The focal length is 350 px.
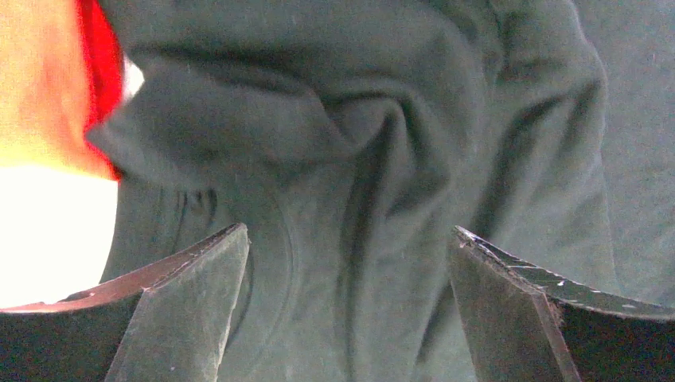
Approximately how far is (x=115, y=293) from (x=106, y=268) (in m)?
0.094

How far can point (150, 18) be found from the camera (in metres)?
0.127

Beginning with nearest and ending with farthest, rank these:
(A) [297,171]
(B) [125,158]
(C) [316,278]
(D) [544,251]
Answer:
(B) [125,158] < (A) [297,171] < (C) [316,278] < (D) [544,251]

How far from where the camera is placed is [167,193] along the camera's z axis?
14.9 centimetres

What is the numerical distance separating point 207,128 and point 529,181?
18.0 centimetres

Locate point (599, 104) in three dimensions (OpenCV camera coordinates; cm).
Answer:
(15.2, -5.1, 20.1)

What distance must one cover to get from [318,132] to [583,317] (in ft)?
0.402

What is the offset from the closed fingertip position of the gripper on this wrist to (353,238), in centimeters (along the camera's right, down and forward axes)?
(0.6, 0.6, 3.4)

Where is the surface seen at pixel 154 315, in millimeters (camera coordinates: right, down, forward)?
(-44, 29, 79)

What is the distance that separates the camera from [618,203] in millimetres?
234

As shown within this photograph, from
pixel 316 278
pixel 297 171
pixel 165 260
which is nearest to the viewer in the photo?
pixel 165 260

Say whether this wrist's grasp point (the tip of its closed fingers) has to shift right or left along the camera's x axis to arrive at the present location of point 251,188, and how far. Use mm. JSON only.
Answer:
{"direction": "left", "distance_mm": 42}

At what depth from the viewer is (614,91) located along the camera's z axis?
0.201 m

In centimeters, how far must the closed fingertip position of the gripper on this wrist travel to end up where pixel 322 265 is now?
4.1

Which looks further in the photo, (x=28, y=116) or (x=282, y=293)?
(x=282, y=293)

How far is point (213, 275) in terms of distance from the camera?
0.113m

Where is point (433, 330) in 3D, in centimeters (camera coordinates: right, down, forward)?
(5.9, 9.1, 22.2)

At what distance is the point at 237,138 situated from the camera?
0.147m

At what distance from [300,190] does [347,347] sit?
0.105 meters

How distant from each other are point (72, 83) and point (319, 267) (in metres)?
0.129

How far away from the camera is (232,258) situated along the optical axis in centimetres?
13.0

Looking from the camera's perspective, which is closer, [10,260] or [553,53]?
[10,260]

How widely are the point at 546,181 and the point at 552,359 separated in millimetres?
164

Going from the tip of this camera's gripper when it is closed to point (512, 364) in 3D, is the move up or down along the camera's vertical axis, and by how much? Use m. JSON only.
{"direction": "down", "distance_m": 0.026}

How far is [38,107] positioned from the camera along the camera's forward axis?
10.7cm

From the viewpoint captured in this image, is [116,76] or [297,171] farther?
[297,171]

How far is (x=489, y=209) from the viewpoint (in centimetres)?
20.3
